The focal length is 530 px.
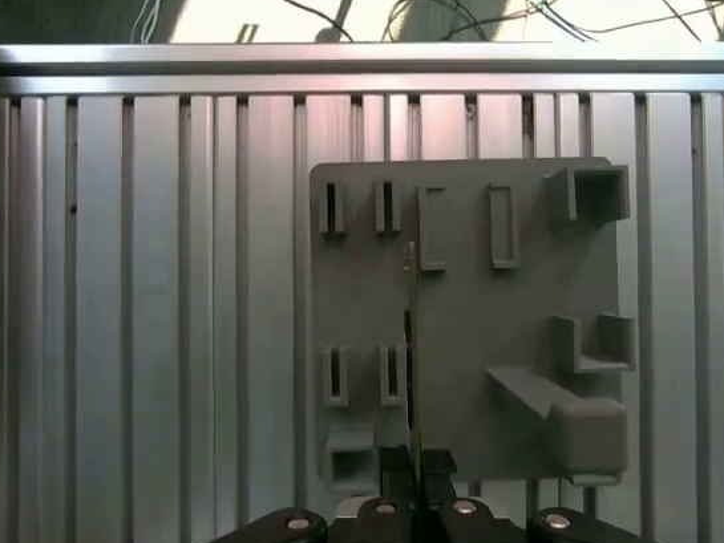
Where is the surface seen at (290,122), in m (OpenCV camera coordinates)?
(-0.049, -0.103, 0.364)

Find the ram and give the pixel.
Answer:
(409, 329)

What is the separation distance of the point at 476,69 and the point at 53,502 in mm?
415

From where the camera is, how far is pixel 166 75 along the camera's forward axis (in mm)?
368

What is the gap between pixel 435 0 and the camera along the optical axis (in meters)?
1.21

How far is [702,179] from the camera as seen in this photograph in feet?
1.17

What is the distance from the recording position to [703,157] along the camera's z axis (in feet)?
1.17

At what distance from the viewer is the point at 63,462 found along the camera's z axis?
0.36 m

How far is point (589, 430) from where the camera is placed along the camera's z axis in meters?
0.21

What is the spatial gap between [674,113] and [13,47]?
0.46m

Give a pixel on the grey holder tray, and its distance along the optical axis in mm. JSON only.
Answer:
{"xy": [516, 304], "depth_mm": 348}

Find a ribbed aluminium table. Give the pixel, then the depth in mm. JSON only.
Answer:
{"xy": [158, 344], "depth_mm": 362}

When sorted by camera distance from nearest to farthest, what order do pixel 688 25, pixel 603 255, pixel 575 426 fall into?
pixel 575 426, pixel 603 255, pixel 688 25

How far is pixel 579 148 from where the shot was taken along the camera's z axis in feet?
1.18

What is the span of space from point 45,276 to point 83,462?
129 mm

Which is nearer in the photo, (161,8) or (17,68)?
(17,68)

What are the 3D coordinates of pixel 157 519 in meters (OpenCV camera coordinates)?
(-0.139, 0.169, 0.359)

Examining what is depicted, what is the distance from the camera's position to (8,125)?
368mm

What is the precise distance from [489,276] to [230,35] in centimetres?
110.5

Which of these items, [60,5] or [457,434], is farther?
[60,5]
